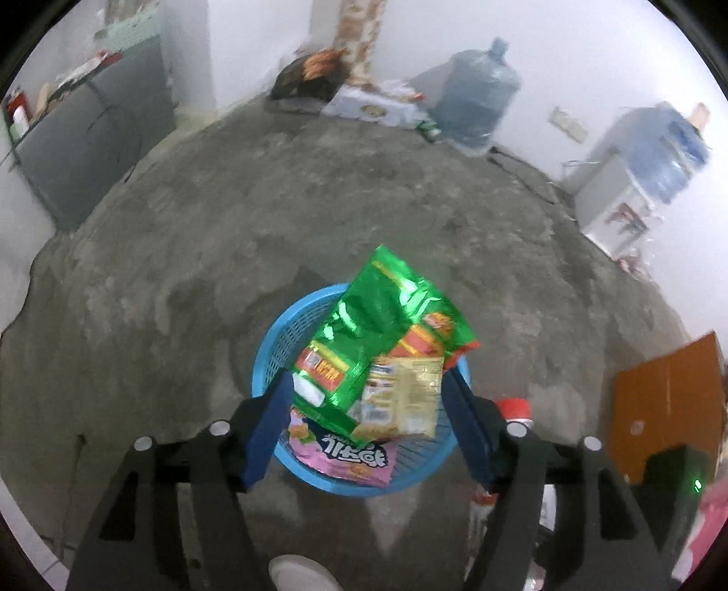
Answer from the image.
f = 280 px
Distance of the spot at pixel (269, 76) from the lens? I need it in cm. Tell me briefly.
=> 84.8 cm or so.
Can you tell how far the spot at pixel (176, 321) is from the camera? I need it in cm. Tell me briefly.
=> Maybe 48.9 cm.
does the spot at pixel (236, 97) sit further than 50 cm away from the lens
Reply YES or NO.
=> YES.
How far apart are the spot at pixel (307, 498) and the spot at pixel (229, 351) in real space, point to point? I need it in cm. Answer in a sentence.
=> I'd say 31.6 cm.
